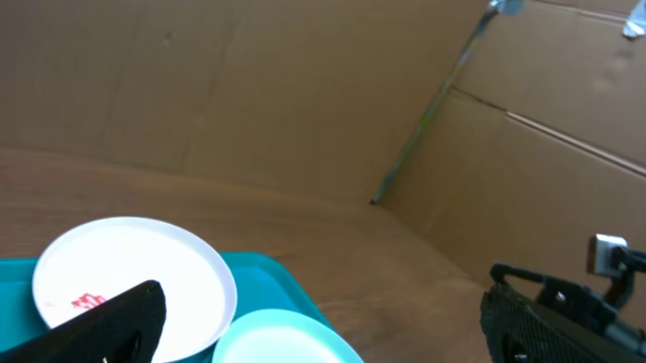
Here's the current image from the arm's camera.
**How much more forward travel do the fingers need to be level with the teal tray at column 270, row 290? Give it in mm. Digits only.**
268

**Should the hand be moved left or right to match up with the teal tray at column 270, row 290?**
left

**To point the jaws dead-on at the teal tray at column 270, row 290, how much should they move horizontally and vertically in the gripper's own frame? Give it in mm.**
74 left; 261 down

